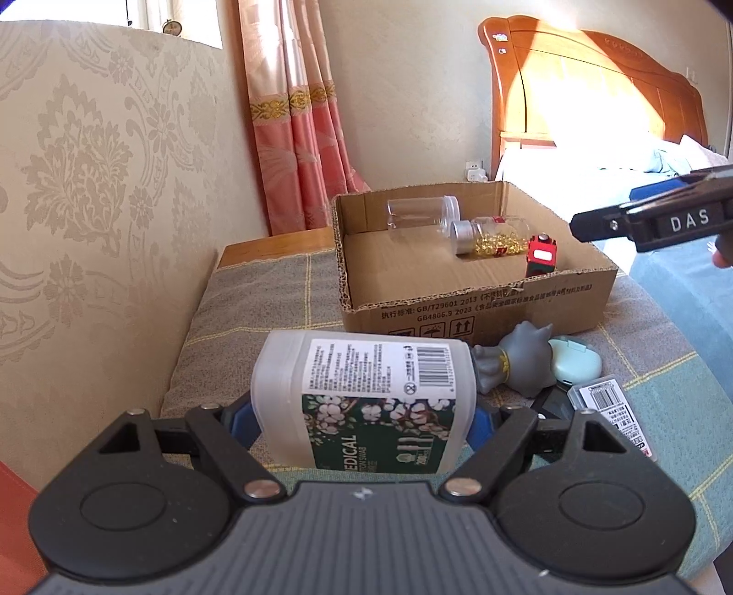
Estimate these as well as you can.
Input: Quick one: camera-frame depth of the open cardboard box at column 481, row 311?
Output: 247 mm.
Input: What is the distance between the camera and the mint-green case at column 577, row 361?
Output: 243 mm from the camera.
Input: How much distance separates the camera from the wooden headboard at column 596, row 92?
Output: 1059 mm or so.
